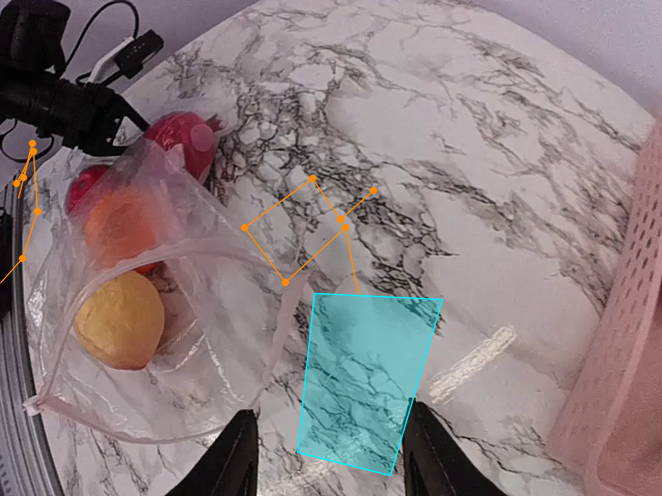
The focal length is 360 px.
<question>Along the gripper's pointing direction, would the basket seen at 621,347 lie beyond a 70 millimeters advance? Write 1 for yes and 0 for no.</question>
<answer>0</answer>
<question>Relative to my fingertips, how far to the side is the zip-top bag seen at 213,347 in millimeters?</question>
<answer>My estimate is 83 millimeters to the left.</answer>
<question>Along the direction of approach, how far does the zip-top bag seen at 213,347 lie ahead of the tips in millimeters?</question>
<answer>The zip-top bag seen at 213,347 is 135 millimeters ahead.</answer>
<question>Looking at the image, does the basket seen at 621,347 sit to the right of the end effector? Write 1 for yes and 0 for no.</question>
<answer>1</answer>
